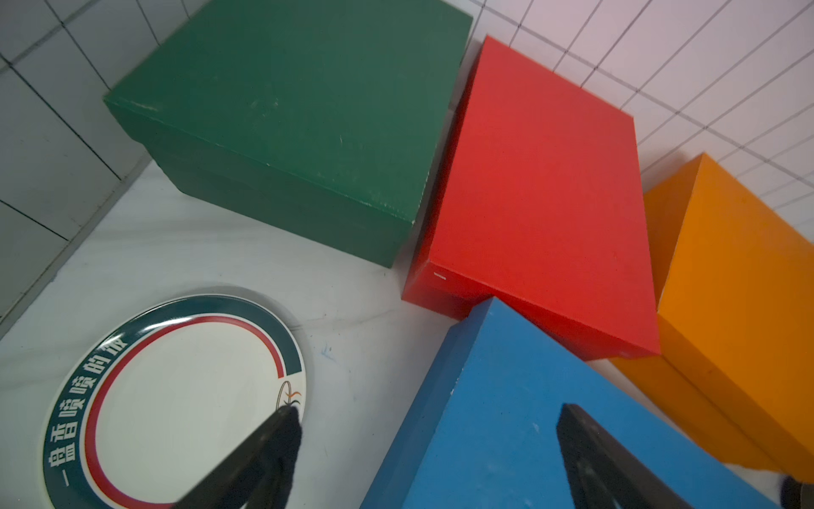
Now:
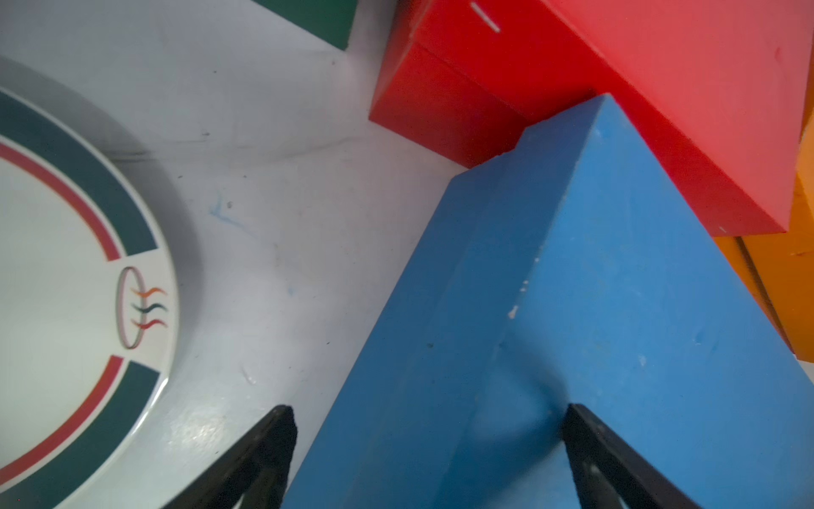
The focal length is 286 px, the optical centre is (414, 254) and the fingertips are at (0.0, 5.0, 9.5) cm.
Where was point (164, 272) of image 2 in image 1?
[302, 383]
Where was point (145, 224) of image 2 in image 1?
[298, 358]
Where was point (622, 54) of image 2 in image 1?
[499, 281]
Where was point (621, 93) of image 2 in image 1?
[503, 296]
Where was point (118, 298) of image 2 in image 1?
[278, 397]
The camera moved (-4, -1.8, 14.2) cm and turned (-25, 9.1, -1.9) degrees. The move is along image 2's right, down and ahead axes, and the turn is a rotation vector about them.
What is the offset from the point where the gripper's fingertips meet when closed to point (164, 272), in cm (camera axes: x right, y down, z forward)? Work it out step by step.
In image 1: (302, 383)
Lens distortion: small
Without the rotation = (302, 383) rotated by (25, -9.1, 1.9) degrees = (256, 250)
Parallax in x = 256 - 164 = 92 px
Pixels from centre = 256 - 414 = -158 px
Depth = (focal length * move right - pixels from centre * move ahead) / parallax = (286 * (-4) - (-158) * 14.2) / 92 = (-1144 - (-2243.6)) / 92 = 1099.6 / 92 = 12.0 cm
Right of the camera = (x - centre x) * depth / focal length = (164 - 414) * 12.0 / 286 = -10.5 cm
Down from the camera = (y - centre y) * depth / focal length = (272 - 254) * 12.0 / 286 = 0.8 cm
Offset = (right, down, depth) - fingertips = (-10.5, 0.8, 12.0) - (0.0, 5.0, 9.5) = (-10.5, -4.2, 2.5) cm
Is that point where the fingertips would close? no
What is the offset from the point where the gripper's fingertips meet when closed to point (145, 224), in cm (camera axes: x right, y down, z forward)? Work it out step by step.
In image 1: (298, 358)
Lens distortion: small
Without the rotation = (298, 358) rotated by (25, -9.1, 1.9) degrees = (248, 227)
Parallax in x = 248 - 145 = 103 px
Pixels from centre = 248 - 414 = -166 px
Depth = (focal length * move right - pixels from centre * move ahead) / parallax = (286 * (-4) - (-166) * 14.2) / 103 = (-1144 - (-2357.2)) / 103 = 1213.2 / 103 = 11.8 cm
Right of the camera = (x - centre x) * depth / focal length = (145 - 414) * 11.8 / 286 = -11.1 cm
Down from the camera = (y - centre y) * depth / focal length = (224 - 254) * 11.8 / 286 = -1.2 cm
Offset = (right, down, depth) - fingertips = (-11.1, -1.2, 11.8) - (0.0, 5.0, 9.5) = (-11.1, -6.2, 2.3) cm
Is that point where the fingertips would close? no
